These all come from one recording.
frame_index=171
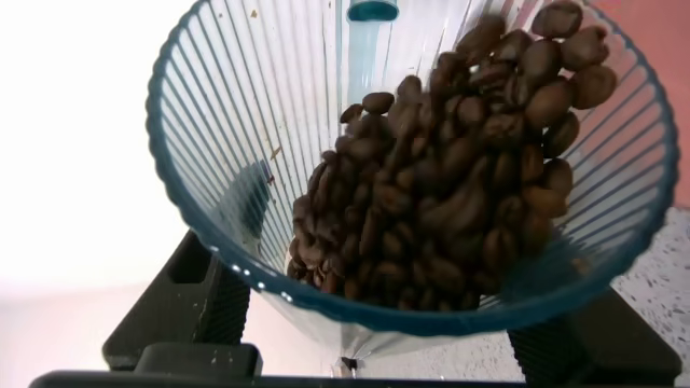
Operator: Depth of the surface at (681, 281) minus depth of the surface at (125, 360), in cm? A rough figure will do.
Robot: 10 cm
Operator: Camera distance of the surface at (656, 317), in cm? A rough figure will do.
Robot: 18 cm
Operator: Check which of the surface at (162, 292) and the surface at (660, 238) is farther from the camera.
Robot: the surface at (660, 238)
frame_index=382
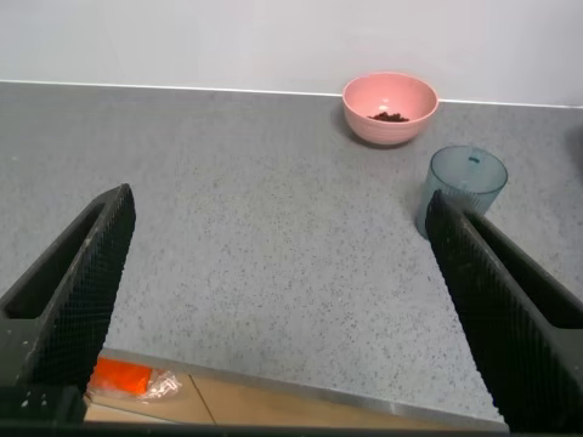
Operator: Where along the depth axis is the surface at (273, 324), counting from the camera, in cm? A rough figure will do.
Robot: 47 cm
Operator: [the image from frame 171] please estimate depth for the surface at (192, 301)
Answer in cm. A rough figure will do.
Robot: 7 cm
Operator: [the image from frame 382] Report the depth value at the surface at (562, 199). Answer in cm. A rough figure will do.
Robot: 60 cm
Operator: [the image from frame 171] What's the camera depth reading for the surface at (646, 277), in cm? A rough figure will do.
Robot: 18 cm
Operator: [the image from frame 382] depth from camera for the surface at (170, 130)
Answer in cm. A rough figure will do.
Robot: 72 cm
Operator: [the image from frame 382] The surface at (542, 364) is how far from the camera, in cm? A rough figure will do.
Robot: 8 cm
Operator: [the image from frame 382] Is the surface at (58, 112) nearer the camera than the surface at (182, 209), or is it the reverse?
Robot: the surface at (182, 209)
